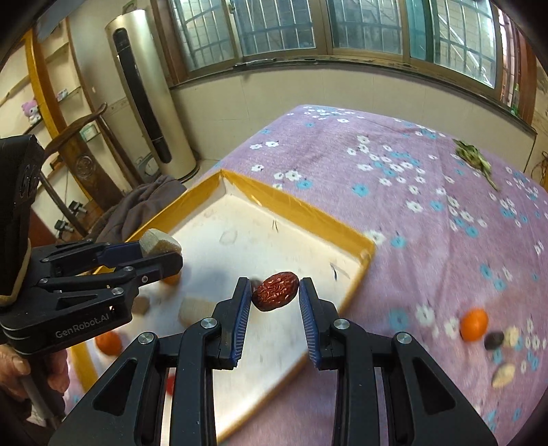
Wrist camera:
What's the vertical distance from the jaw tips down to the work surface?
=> 2.8 in
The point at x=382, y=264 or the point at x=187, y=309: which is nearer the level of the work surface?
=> the point at x=382, y=264
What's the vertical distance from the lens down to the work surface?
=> 7.6 in
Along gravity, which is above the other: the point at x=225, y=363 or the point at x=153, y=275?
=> the point at x=225, y=363
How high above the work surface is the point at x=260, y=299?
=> 3.2 in
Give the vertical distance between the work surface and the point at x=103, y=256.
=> 4.0 in
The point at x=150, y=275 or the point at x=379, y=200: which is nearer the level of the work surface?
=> the point at x=379, y=200
